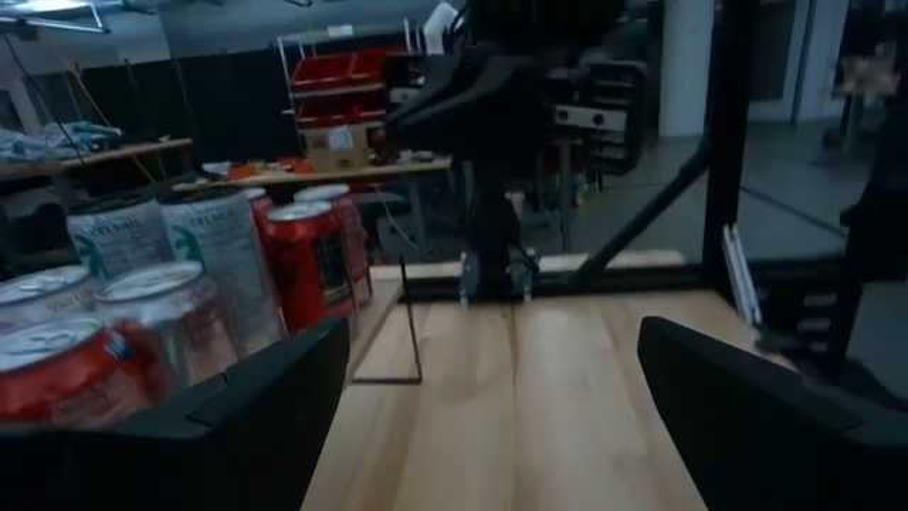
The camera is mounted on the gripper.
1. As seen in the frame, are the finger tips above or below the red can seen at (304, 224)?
Below
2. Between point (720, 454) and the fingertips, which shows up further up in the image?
The fingertips
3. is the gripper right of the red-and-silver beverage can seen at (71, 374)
Yep
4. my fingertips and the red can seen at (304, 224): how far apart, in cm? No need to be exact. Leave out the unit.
29
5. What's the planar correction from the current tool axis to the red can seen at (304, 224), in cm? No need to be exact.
left: 13, down: 4
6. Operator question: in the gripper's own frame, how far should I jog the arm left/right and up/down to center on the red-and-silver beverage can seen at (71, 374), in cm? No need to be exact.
left: 17, down: 6
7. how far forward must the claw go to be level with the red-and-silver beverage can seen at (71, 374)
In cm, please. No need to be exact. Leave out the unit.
7
